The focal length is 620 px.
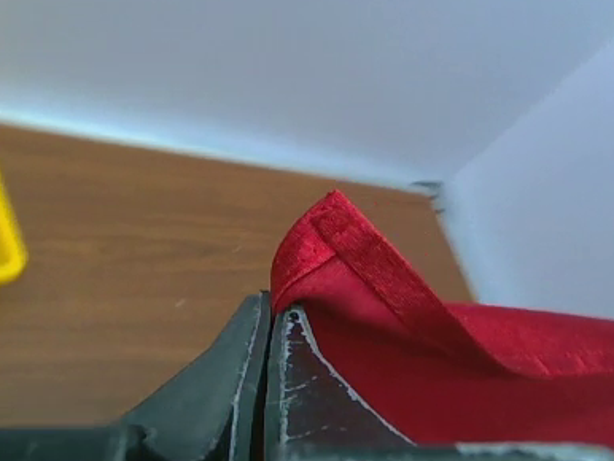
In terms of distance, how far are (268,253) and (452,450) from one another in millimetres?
747

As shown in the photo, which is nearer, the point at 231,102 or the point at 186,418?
the point at 186,418

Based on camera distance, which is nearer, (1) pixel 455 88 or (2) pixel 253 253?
(2) pixel 253 253

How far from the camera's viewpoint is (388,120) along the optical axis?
3.035 ft

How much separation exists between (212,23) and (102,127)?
18.6 centimetres

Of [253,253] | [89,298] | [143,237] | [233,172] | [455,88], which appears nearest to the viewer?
[89,298]

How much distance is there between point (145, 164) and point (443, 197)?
22.77 inches

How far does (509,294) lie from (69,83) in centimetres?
73.2

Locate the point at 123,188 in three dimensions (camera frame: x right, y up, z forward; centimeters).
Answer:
(-21.0, 4.8, 70.8)

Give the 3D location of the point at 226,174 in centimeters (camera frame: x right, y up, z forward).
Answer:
(-10.6, 7.5, 81.9)

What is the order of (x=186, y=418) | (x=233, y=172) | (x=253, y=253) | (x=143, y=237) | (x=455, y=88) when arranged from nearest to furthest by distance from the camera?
(x=186, y=418), (x=143, y=237), (x=253, y=253), (x=233, y=172), (x=455, y=88)

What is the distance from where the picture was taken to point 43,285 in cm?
59.0

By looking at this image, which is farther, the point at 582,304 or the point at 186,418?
the point at 582,304

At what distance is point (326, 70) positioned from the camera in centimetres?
79.4

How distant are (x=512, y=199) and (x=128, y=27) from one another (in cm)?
67.0

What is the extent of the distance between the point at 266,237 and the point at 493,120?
45.4 cm

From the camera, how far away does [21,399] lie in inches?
20.64

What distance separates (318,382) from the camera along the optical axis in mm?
95

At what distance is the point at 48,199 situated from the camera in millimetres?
645

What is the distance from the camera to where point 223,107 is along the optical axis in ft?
2.615

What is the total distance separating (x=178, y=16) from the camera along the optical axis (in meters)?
0.659

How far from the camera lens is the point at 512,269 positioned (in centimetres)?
101.2

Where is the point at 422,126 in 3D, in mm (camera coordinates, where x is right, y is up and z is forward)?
(180, 163, 962)
